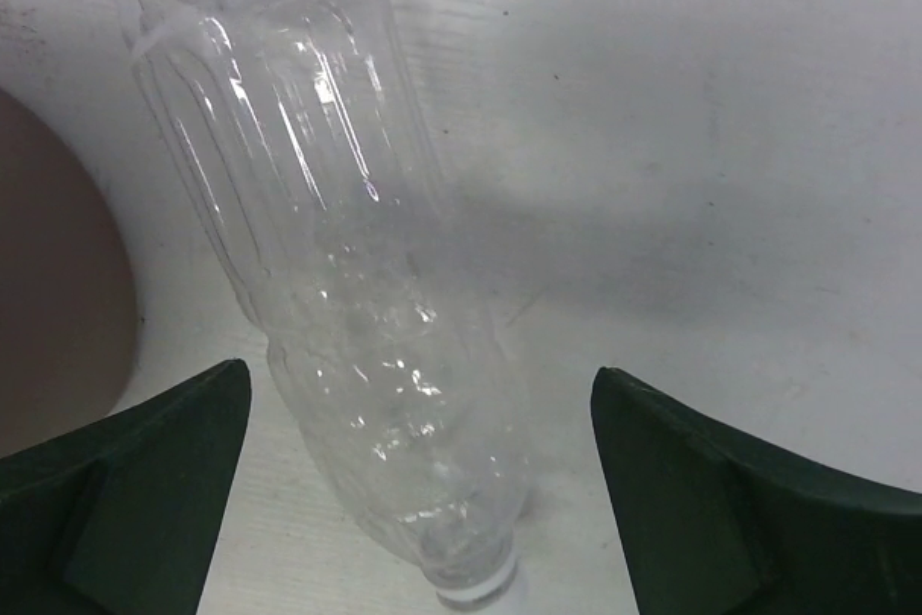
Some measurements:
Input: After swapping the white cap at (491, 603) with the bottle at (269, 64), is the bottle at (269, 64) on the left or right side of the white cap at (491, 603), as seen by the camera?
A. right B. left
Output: A.
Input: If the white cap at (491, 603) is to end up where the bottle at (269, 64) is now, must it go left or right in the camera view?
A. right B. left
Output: B.
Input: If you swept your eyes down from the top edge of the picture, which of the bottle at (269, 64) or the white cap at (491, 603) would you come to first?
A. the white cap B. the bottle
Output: B.
